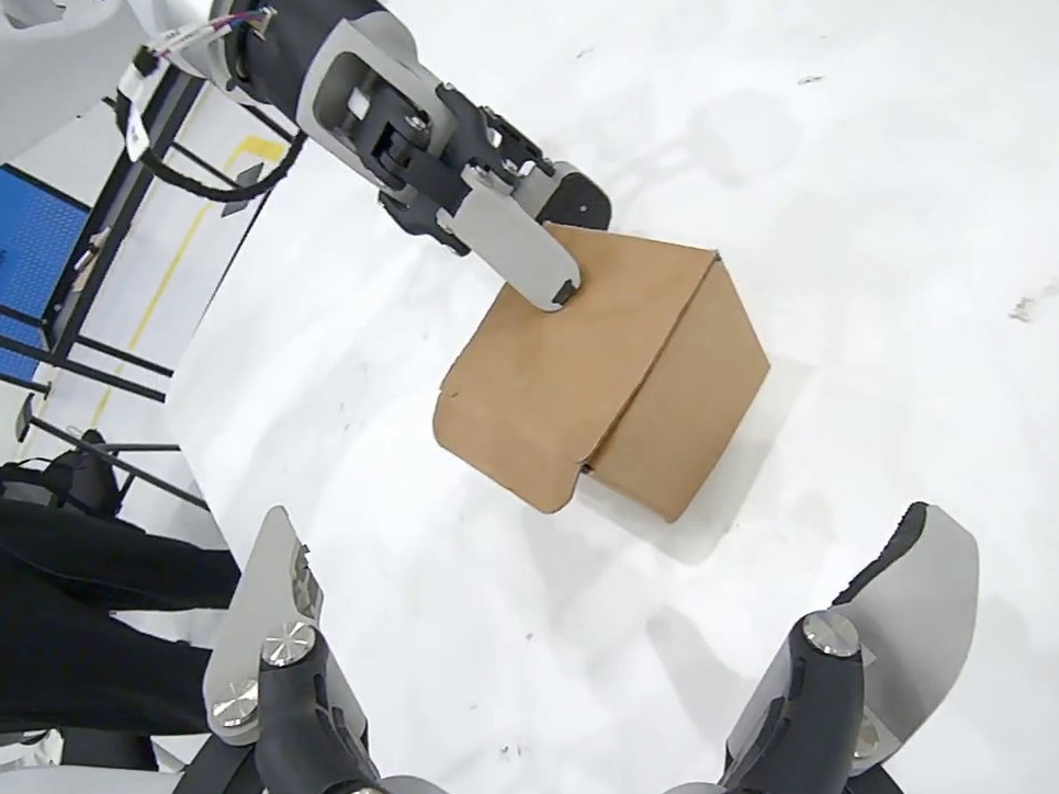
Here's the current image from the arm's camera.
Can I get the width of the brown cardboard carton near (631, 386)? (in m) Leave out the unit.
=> 0.112
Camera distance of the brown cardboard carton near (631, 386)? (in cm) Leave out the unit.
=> 16.8
